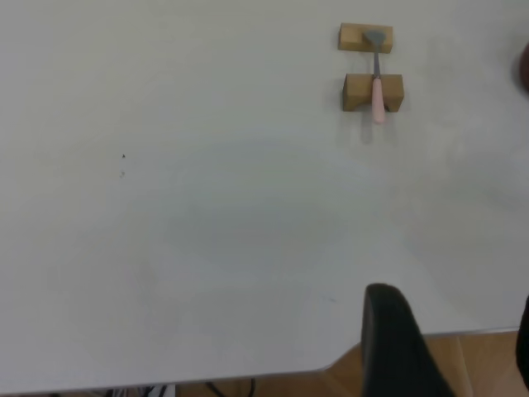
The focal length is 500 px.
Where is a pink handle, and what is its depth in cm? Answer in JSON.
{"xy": [377, 101], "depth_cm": 50.7}
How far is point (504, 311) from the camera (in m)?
0.45
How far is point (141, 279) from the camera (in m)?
0.47
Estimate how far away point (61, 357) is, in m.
0.44
